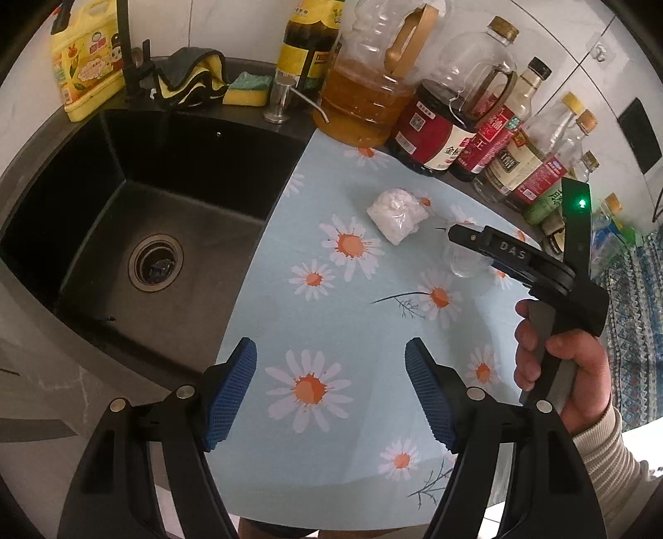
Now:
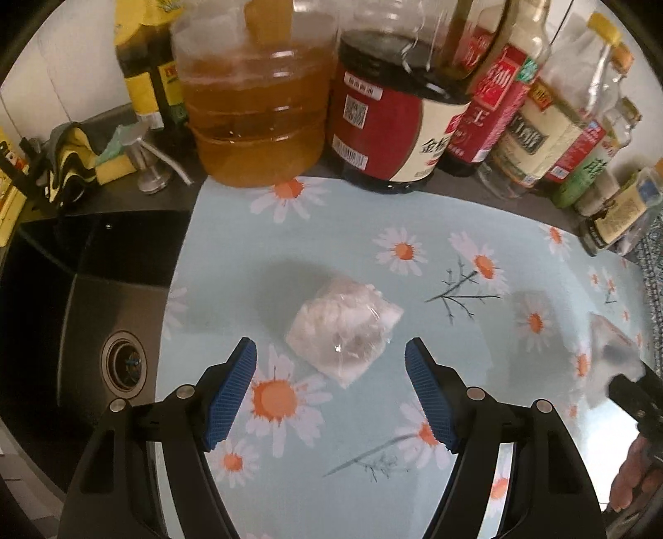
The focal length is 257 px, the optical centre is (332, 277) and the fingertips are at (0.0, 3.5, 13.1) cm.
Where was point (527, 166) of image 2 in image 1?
[504, 179]
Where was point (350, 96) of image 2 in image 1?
[417, 113]
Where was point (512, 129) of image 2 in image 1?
[499, 156]
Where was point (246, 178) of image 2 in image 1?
[343, 136]
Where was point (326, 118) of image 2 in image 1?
[396, 122]
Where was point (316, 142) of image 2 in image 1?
[386, 133]
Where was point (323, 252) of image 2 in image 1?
[384, 187]
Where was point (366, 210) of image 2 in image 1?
[408, 177]
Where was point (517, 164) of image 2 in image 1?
[498, 178]
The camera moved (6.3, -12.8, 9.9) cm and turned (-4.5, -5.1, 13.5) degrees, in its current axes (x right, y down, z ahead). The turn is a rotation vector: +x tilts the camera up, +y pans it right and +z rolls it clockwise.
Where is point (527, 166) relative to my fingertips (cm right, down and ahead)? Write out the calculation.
In image 1: (504, 179)
Lens distortion: too large to triangulate
Estimated depth ≈ 16.8 cm
Right of the camera ≈ 17.9 cm
Down from the camera ≈ -10.2 cm
Offset = (right, down, depth) - fingertips = (17.9, -10.2, 16.8) - (0.0, 3.5, 13.1) = (17.9, -13.7, 3.7) cm
Between the fingers? no
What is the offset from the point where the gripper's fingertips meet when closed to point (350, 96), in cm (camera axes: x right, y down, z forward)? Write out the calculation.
In image 1: (417, 113)
Lens distortion: too large to triangulate
Estimated depth ≈ 13.6 cm
Right of the camera ≈ 1.1 cm
Down from the camera ≈ -11.7 cm
Offset = (right, down, depth) - fingertips = (1.1, -11.7, 13.6) - (0.0, 3.5, 13.1) = (1.1, -15.2, 0.5) cm
Between the fingers? no
